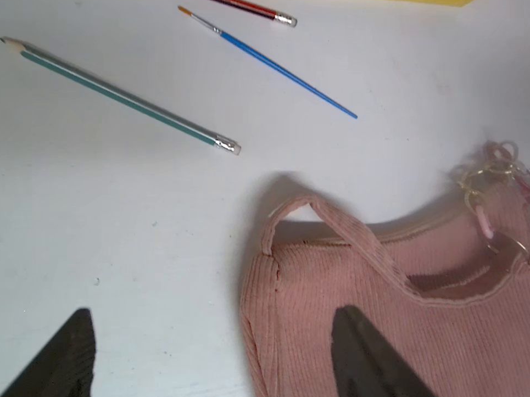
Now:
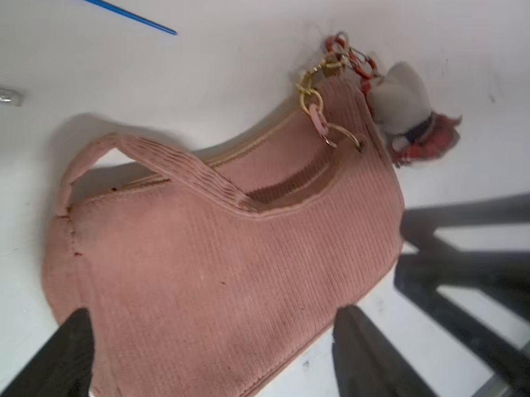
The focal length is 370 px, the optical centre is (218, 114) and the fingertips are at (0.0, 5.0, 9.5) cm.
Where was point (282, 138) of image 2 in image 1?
[444, 231]
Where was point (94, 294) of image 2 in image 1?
[282, 330]
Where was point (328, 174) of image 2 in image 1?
[489, 278]
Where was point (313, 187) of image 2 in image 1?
[473, 287]
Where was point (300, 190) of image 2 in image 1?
[457, 287]
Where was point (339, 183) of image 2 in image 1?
[500, 290]
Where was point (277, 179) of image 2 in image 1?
[435, 270]
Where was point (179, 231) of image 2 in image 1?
[348, 295]
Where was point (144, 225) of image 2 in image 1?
[325, 280]
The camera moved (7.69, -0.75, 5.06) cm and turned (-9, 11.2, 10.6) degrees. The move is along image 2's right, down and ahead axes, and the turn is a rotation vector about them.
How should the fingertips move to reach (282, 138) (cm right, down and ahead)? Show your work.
In image 1: (444, 231)
Lens distortion: small
With the camera's turn undone = (444, 231) rotated by (9, -11.2, -10.6) degrees = (360, 130)
Shift in x = 360 − 282 = 78 px
Pixels from centre = 360 − 218 = 142 px
Depth = (focal length × move right − pixels from centre × move ahead) / shift = (370 × 7.69 − 142 × 5.06) / 78 = (2845.3 − 718.52) / 78 = 2126.78 / 78 = 27.3 cm
Right of the camera ≈ 4.7 cm
Down from the camera ≈ 1.6 cm
Offset = (right, down, depth) − fingertips = (4.7, 1.6, 27.3) − (0.0, 5.0, 9.5) = (4.7, -3.4, 17.8) cm
Is that point where the fingertips would close? no
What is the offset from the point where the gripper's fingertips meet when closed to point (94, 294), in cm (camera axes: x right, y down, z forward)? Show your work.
In image 1: (282, 330)
Lens distortion: small
With the camera's turn undone = (282, 330) rotated by (9, -11.2, -10.6) degrees = (237, 247)
Shift in x = 237 − 94 = 143 px
Pixels from centre = 237 − 218 = 19 px
Depth = (focal length × move right − pixels from centre × move ahead) / shift = (370 × 7.69 − 19 × 5.06) / 143 = (2845.3 − 96.14) / 143 = 2749.16 / 143 = 19.2 cm
Right of the camera ≈ -6.4 cm
Down from the camera ≈ 8.7 cm
Offset = (right, down, depth) − fingertips = (-6.4, 8.7, 19.2) − (0.0, 5.0, 9.5) = (-6.4, 3.7, 9.7) cm
Is that point where the fingertips would close? no
